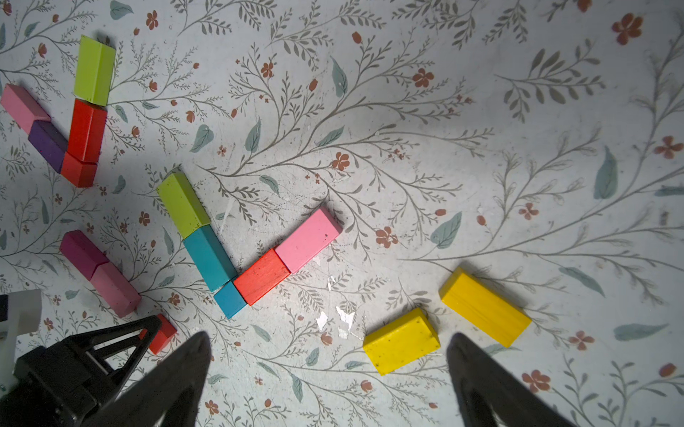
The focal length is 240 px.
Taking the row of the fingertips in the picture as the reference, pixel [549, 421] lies below it.
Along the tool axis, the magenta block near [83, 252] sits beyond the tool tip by 0.177 metres.
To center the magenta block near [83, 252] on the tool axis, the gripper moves 0.308 metres to the left and 0.090 metres down.
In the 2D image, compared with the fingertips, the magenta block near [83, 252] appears higher.
